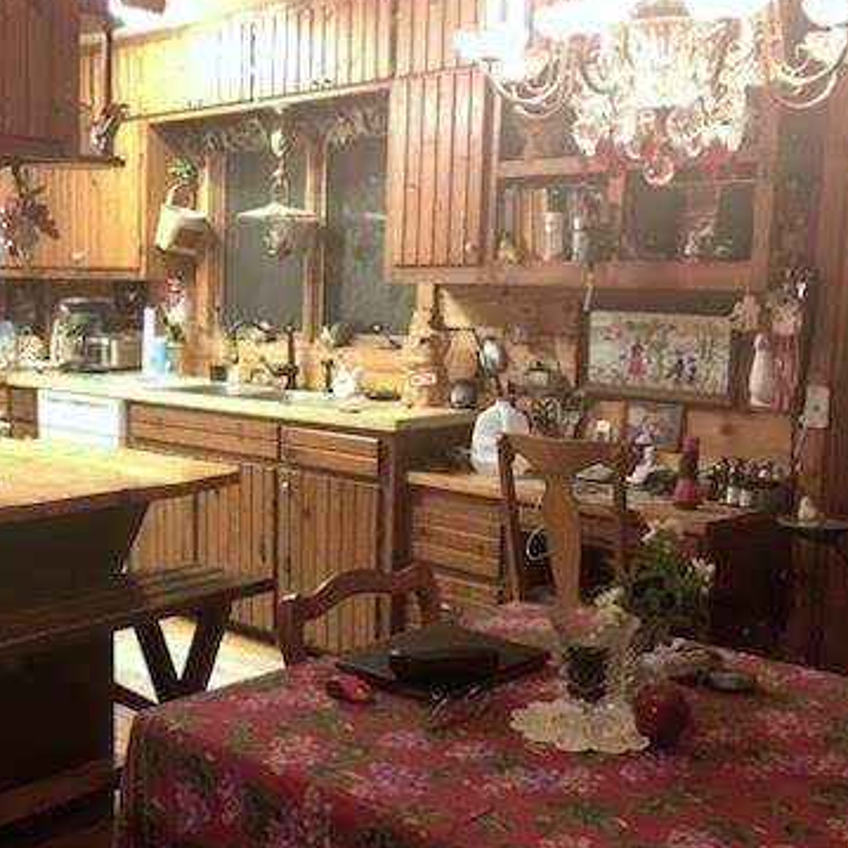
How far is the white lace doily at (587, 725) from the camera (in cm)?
190.5
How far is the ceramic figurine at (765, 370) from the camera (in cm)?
369.7
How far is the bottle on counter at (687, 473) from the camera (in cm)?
365.5
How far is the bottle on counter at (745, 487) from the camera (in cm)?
367.3
